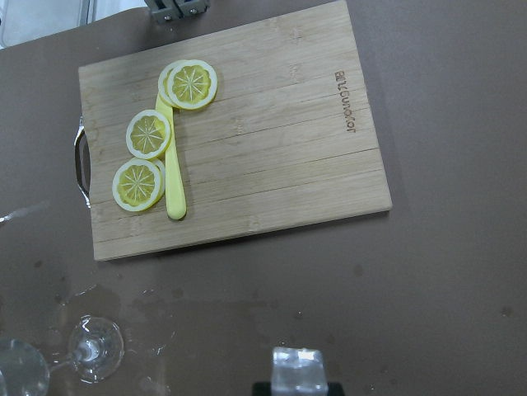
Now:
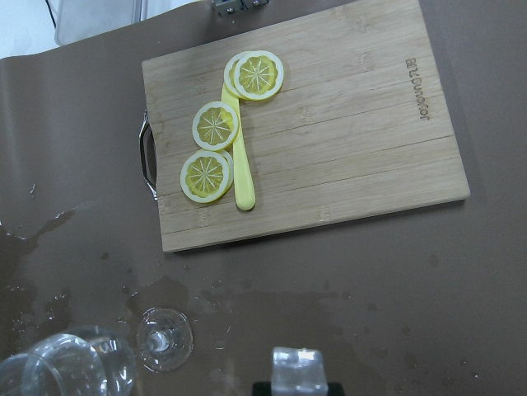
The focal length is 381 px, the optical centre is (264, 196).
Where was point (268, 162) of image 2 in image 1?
[200, 171]
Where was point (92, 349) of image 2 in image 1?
out of view
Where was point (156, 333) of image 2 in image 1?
[87, 342]
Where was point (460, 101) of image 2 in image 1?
[387, 114]
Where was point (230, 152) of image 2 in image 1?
[162, 161]
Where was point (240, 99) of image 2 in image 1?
[174, 108]
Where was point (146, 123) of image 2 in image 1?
[82, 130]
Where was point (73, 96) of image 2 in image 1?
[10, 101]
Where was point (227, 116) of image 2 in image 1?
[160, 125]
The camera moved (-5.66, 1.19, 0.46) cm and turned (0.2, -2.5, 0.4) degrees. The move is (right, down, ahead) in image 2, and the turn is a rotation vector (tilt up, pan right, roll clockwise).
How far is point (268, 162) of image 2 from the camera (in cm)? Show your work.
Same point in image 1: (200, 171)
Lens distortion: small
Corrected for the turn = (200, 171) rotated by (-0.2, 2.5, -0.4) degrees = (217, 173)
Shift in x = 217 - 268 = -51 px
Pixels from centre = 217 - 264 = -47 px
Depth = (focal length · move right - pixels from centre · move ahead) / shift = (381 · (-5.66) - (-47) · 0.46) / (-51) = (-2156.46 - (-21.62)) / (-51) = -2134.84 / (-51) = 41.9 cm
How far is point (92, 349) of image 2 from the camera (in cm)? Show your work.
Same point in image 1: out of view, so can't triangulate
Depth ≈ 27.8 cm
